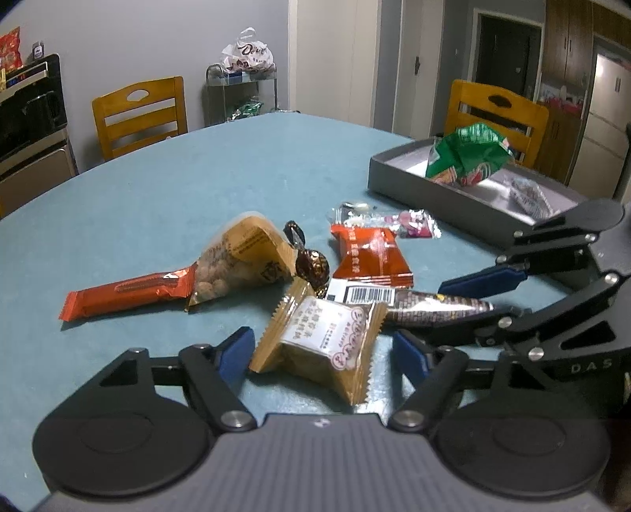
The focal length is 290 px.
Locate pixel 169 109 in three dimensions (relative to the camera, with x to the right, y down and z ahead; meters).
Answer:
(-0.674, -0.670, 1.084)

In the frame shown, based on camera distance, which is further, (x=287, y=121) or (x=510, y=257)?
(x=287, y=121)

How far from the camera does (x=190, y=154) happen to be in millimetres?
452

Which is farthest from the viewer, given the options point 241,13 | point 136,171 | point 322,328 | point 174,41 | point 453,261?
point 241,13

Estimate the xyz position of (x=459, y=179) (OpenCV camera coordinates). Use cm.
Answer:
(17.1, -9.2, 31.3)

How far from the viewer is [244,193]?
328 mm

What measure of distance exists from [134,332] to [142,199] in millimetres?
227

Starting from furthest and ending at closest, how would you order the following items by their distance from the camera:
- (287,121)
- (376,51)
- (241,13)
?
(376,51) → (241,13) → (287,121)

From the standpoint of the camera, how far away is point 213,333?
0.169 meters

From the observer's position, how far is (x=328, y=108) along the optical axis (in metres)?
2.129

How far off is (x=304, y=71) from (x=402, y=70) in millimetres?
1188

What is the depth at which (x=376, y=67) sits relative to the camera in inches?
80.14

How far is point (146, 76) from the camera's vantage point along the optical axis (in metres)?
1.037

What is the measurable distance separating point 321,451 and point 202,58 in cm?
168.3

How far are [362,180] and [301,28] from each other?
6.081 ft

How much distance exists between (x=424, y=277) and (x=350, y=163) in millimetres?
250

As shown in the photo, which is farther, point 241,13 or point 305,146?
point 241,13

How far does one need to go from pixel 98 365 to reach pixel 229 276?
113 mm

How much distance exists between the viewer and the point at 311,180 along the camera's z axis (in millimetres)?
356

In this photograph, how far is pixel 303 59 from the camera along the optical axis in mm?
1680

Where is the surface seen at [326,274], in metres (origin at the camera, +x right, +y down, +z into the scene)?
(0.006, 0.012, 0.187)

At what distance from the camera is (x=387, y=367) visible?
0.151 meters
